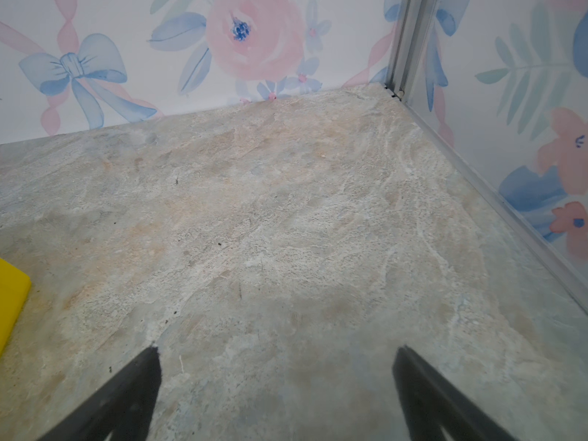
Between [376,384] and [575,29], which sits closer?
[376,384]

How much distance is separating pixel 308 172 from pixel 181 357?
0.204 meters

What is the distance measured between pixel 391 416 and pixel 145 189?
0.304 meters

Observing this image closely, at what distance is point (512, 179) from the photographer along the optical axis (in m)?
0.293

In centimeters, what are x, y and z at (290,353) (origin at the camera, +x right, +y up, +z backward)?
(-0.3, -8.5, -17.0)

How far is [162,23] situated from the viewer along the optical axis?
1.111 ft

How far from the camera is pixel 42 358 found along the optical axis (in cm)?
17.4

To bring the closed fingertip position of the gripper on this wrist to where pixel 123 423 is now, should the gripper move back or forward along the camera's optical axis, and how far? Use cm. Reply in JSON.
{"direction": "back", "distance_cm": 2.3}

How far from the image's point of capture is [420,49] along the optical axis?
39.3cm

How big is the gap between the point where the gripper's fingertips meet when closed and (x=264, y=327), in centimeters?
9.1

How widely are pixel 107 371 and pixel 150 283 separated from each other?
6.3 centimetres

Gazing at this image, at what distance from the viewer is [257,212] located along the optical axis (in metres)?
0.251

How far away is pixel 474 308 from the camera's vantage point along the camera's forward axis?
18.4cm

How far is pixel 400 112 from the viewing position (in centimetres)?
34.7

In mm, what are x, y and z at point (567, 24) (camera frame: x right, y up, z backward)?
(231, 156, -224)

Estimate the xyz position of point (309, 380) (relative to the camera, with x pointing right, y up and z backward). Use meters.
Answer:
(0.010, -0.096, -0.160)

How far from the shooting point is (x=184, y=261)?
0.219 metres

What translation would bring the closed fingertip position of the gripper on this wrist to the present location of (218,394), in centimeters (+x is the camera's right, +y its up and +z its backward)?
(-4.2, -5.5, -6.3)

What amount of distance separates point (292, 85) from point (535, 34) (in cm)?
30.0

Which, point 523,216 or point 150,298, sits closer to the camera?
point 150,298

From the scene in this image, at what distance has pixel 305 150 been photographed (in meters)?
0.309

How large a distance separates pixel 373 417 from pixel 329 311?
0.062m

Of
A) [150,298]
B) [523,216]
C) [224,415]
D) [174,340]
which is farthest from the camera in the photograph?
[523,216]

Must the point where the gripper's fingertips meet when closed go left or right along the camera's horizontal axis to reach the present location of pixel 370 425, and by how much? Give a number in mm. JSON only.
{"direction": "right", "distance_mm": 51}

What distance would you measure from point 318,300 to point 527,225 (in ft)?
0.837

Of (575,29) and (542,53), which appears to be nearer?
(575,29)

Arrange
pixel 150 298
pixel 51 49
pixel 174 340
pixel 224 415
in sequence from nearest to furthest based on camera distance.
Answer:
pixel 224 415 < pixel 174 340 < pixel 150 298 < pixel 51 49
